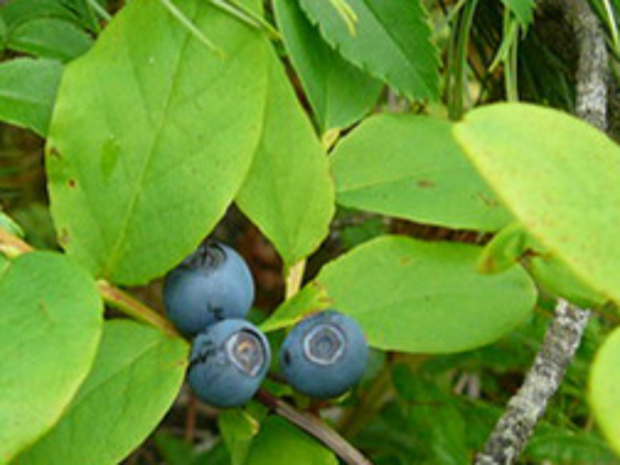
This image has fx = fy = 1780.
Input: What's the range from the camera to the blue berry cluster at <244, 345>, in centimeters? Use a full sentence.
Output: Relative to the camera, the blue berry cluster at <244, 345> sits at a depth of 18.3 cm.
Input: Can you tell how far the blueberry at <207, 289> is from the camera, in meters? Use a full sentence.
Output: The z-distance from the camera to the blueberry at <207, 289> is 0.186 m.
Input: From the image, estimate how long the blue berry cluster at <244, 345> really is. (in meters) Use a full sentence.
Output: The longest visible dimension of the blue berry cluster at <244, 345> is 0.022 m.
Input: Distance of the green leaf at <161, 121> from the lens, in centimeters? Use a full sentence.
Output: The green leaf at <161, 121> has a depth from the camera of 18.3 cm.
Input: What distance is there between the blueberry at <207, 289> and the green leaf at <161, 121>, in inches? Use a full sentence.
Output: distance from the blueberry at <207, 289> to the green leaf at <161, 121> is roughly 0.7 in
